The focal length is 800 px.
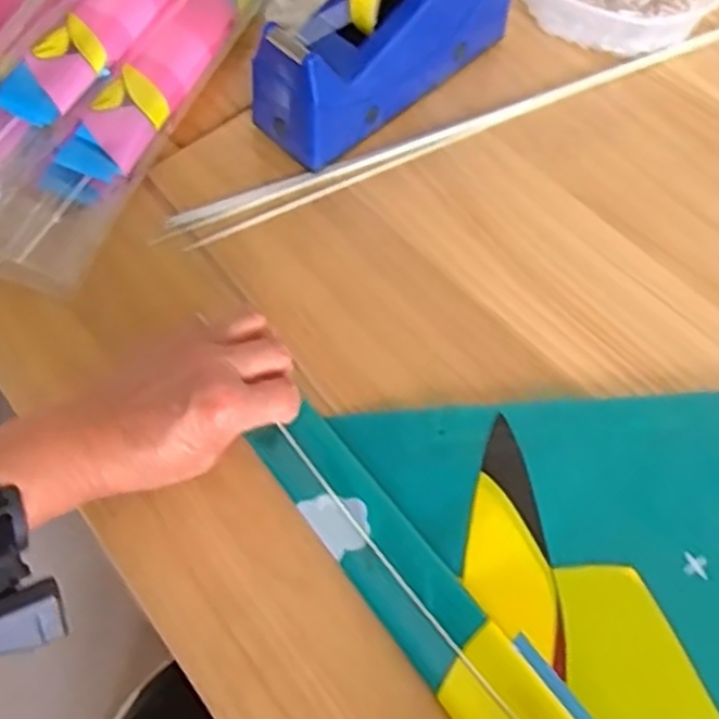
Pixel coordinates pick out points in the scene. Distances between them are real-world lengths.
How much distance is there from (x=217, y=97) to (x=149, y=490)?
0.301 m

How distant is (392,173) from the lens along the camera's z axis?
0.550 m

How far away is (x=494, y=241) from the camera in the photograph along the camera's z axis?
534 mm

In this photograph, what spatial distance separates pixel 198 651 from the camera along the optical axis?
16.20 inches

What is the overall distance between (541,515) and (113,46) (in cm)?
41.9

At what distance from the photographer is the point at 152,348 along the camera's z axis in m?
0.441

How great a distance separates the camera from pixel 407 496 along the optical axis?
1.487 ft

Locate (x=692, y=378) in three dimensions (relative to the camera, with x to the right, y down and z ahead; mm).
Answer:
(198, 8, 507)

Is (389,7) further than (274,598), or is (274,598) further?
(389,7)

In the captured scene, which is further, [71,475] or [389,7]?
[389,7]

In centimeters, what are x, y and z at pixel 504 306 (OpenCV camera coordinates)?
(9.0, -3.5, 51.4)

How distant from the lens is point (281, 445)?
45.6 centimetres

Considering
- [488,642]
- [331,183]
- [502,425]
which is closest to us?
[488,642]

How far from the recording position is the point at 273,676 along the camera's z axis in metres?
0.414

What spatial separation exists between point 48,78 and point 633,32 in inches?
17.50

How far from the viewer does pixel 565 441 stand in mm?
470

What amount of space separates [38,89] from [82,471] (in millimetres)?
279

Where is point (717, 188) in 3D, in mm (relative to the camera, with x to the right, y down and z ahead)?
(240, -118, 554)

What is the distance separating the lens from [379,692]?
414 millimetres

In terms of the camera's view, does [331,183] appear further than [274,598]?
Yes

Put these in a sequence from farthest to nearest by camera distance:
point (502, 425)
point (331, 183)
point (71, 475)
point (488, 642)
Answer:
point (331, 183) > point (502, 425) > point (488, 642) > point (71, 475)

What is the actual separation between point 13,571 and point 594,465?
30.7cm

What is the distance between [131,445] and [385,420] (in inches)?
5.93
